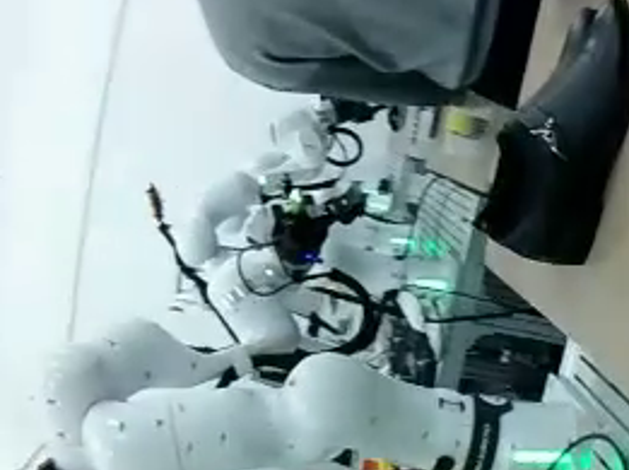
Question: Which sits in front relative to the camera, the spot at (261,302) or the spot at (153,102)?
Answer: the spot at (261,302)

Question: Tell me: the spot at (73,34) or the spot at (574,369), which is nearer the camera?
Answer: the spot at (574,369)

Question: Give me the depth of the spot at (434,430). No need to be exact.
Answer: roughly 1.1 m

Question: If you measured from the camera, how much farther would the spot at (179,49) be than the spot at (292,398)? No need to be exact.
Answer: roughly 4.2 m

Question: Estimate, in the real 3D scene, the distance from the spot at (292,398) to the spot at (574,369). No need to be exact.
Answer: roughly 0.4 m

